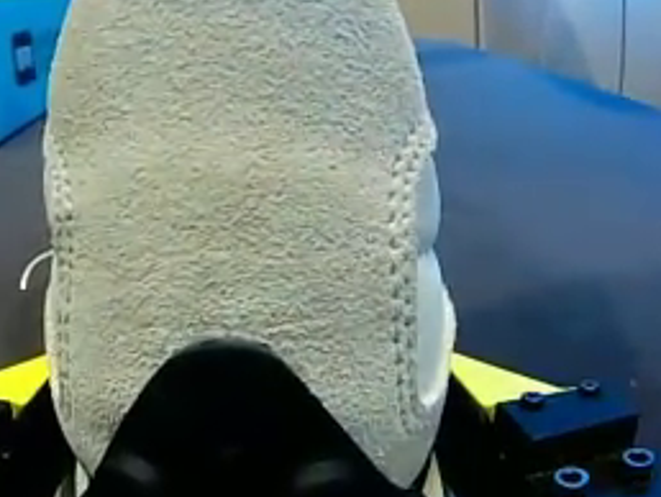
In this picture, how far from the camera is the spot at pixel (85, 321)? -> 8.0 cm
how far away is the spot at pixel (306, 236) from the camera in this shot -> 7.9 cm
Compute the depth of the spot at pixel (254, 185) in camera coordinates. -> 7.8 cm
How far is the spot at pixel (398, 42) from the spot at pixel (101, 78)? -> 4.8 cm
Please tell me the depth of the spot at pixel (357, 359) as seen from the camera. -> 8.1 cm
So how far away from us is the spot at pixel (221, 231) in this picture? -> 7.8 cm
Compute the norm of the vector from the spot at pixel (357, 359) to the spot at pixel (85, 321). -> 4.3 cm
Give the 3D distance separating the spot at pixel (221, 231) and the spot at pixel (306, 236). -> 1.2 cm
